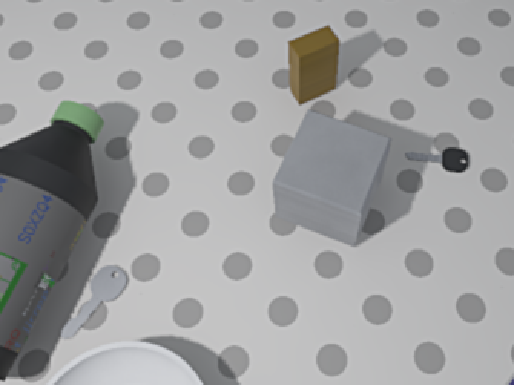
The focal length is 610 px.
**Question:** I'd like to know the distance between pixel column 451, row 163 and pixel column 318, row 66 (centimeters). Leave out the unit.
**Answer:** 11

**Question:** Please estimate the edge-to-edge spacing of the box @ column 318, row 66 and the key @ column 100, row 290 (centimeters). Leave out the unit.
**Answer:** 16

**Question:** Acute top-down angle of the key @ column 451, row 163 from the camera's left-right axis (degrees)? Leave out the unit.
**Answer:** 9

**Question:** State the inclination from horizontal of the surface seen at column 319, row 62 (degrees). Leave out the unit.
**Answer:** 90

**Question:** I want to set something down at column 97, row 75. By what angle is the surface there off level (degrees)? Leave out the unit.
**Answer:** 0

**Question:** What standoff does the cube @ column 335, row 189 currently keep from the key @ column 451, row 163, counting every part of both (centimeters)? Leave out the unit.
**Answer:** 2

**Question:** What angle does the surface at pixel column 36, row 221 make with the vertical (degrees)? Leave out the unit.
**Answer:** 47

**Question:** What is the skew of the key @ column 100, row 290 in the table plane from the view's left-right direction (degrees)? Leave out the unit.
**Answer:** 55

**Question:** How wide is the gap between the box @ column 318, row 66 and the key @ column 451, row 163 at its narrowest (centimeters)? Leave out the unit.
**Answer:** 7

